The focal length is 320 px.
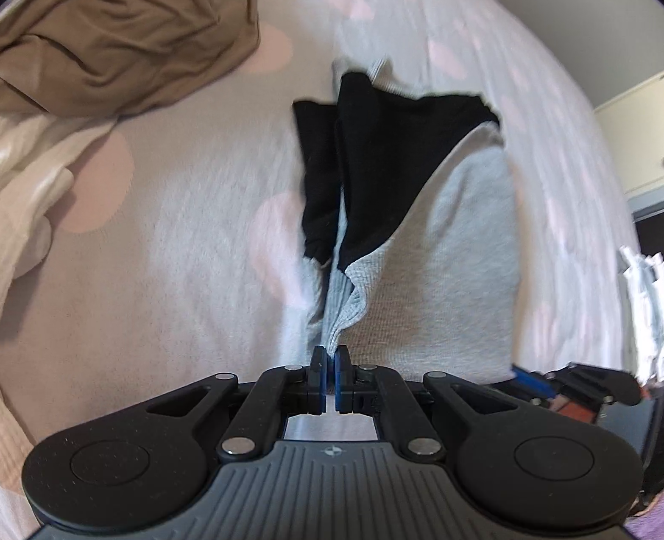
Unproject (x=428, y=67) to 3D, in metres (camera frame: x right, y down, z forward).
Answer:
(0.117, -0.247, 0.314)

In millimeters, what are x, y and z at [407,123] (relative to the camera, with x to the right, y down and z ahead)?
(58, -114, 223)

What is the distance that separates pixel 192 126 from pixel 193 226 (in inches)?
2.86

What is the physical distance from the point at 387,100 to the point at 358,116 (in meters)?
0.049

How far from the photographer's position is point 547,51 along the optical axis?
2.791ft

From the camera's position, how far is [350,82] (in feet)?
0.640

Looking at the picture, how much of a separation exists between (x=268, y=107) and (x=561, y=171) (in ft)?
1.700

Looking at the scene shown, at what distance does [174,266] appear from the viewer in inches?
6.32

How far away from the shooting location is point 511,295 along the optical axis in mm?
231

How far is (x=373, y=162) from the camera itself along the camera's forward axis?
0.183 meters

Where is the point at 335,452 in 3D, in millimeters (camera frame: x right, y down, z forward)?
(1, 39, 59)

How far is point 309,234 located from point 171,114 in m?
0.127

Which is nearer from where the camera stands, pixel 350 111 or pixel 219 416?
pixel 219 416

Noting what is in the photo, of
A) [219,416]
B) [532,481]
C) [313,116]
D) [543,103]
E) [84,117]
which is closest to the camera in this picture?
[532,481]

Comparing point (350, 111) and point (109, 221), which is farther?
point (350, 111)

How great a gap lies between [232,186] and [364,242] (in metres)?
0.089

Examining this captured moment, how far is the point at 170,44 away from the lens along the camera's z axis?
0.500 ft

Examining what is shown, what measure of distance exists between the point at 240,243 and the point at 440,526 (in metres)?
0.170

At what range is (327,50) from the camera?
0.814ft

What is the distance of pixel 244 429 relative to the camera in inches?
2.60

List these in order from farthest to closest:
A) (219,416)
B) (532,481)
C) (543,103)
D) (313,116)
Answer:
1. (543,103)
2. (313,116)
3. (219,416)
4. (532,481)

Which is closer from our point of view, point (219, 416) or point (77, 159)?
point (219, 416)

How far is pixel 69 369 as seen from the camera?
4.73 inches
